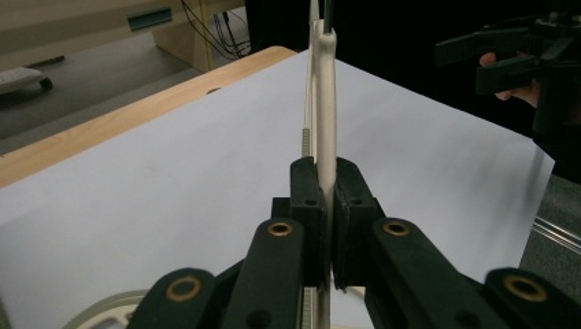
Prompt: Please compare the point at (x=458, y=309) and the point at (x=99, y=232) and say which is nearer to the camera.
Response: The point at (x=458, y=309)

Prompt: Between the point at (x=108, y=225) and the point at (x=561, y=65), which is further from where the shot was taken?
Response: The point at (x=108, y=225)

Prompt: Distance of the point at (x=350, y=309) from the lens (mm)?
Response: Roughly 275 mm

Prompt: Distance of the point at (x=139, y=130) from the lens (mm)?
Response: Roughly 441 mm

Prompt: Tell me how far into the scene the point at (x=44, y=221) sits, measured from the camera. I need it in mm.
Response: Roughly 325 mm

